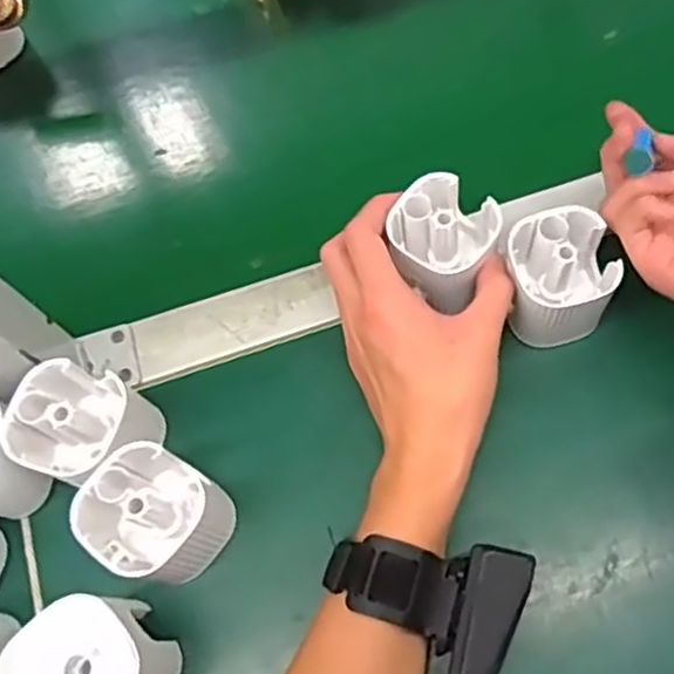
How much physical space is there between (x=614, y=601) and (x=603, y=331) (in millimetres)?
145

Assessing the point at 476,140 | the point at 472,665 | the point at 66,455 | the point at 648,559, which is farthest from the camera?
the point at 476,140

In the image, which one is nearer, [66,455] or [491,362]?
[491,362]

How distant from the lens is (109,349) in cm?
46.4

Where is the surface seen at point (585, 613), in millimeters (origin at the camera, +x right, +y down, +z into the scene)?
(127, 141, 382)

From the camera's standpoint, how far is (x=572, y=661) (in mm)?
374

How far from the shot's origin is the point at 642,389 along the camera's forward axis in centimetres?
41.7

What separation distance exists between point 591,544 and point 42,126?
47.9 centimetres

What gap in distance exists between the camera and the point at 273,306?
1.520 ft

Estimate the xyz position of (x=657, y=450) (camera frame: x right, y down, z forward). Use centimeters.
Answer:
(17.6, 6.3, 40.8)

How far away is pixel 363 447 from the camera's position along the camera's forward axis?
0.421 m

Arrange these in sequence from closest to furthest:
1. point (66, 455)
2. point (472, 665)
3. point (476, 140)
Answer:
1. point (472, 665)
2. point (66, 455)
3. point (476, 140)

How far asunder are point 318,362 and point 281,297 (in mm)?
54

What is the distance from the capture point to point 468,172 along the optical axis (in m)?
0.673

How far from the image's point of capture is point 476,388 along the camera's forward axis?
0.378 meters

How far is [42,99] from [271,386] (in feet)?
1.004

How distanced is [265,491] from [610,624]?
7.54 inches

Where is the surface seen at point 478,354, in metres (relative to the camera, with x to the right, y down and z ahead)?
(0.072, 0.009, 0.379)

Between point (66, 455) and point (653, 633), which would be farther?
point (66, 455)

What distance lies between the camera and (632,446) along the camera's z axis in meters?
0.410

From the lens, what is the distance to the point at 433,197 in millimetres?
416

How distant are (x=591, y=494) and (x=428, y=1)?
1.396 ft

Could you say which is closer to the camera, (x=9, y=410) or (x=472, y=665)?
(x=472, y=665)
